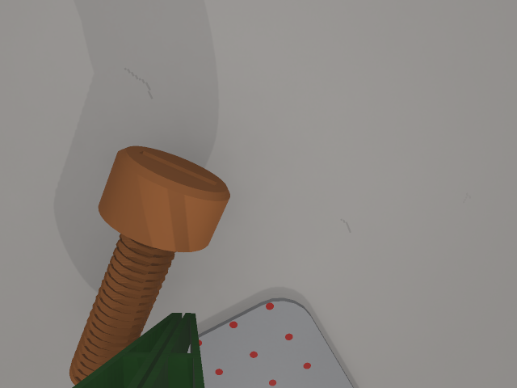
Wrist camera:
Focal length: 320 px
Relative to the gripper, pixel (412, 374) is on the right.
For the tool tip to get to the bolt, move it 0 cm left, 4 cm up and 2 cm back.
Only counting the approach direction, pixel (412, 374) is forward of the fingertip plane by 2 cm.
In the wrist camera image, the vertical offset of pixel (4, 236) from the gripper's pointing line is 3 cm up.
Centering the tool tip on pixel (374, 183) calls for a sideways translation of 6 cm right.
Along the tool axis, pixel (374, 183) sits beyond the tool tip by 1 cm.
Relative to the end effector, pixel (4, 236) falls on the left.
